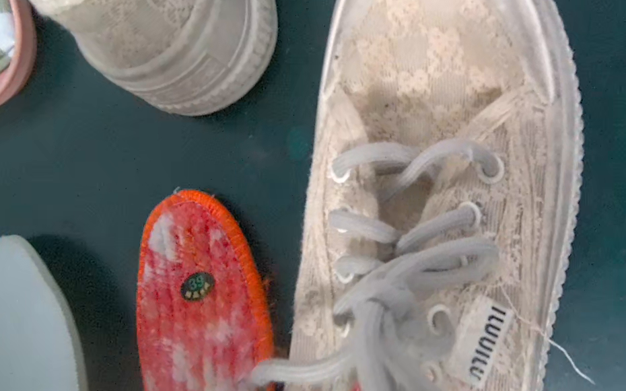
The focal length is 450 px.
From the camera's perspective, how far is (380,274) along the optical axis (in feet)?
0.42

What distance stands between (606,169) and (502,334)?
8.4 centimetres

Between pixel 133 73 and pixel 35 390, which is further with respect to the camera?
pixel 35 390

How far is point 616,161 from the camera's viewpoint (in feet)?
0.53

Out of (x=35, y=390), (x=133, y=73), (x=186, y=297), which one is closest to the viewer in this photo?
(x=133, y=73)

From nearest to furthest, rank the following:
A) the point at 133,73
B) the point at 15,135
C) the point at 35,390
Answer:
the point at 133,73 < the point at 35,390 < the point at 15,135

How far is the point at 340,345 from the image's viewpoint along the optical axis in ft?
0.47

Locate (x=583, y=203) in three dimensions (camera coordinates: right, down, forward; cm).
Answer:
(11.1, 0.3, 16.5)

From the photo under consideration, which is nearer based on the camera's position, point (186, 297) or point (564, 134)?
point (564, 134)

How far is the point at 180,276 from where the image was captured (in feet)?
0.80

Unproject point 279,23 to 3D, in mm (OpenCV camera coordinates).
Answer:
(-13, -79, 240)

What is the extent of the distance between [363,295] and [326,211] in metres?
0.04

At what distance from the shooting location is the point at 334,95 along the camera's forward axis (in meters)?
0.17

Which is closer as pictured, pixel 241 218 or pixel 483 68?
pixel 483 68

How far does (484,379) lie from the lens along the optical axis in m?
0.13

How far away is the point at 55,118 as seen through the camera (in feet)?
0.99

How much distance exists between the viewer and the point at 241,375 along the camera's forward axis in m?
0.22

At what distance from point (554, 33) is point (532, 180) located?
0.153ft

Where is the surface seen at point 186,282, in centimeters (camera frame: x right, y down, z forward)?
(-5.8, 4.0, 24.1)

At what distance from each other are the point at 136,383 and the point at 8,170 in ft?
0.47

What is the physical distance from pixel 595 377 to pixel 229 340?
0.16 meters

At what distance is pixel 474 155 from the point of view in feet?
0.45

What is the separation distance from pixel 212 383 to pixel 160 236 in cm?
7.3
